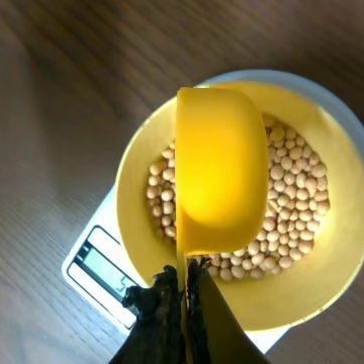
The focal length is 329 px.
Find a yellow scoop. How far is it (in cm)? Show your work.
Location: (221, 166)
Edge pixels: (221, 89), (221, 251)
Span in pixels = 251 - 89 = 162 px
True span ~ 5.3 cm
Depth = focal length * true span / span in pixels = 329 * 5.3 / 162 = 10.8 cm
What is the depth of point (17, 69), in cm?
26.7
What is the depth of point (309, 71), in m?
0.214
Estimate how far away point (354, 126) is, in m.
0.181
